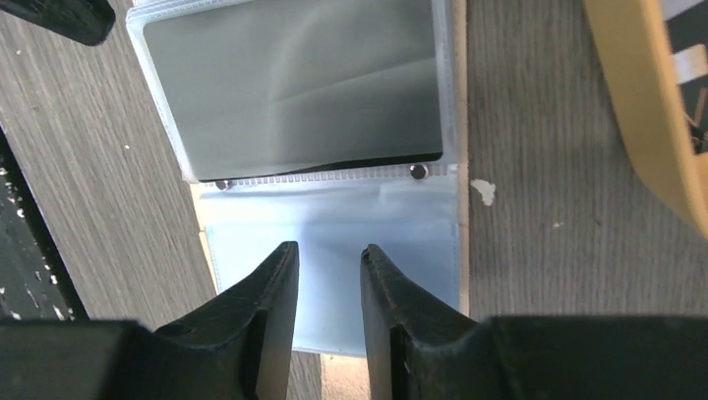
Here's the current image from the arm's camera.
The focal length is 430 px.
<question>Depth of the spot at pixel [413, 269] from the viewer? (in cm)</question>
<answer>15.4 cm.</answer>
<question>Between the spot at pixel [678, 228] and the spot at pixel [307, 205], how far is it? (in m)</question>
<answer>Estimated: 0.122 m.</answer>
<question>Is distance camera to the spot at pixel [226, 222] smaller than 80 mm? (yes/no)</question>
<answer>no</answer>
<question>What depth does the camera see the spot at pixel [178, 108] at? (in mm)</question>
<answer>The depth is 135 mm.</answer>
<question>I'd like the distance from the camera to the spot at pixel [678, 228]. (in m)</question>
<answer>It's roughly 0.140 m from the lens.</answer>
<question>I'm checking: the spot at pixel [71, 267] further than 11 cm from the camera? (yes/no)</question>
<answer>yes</answer>
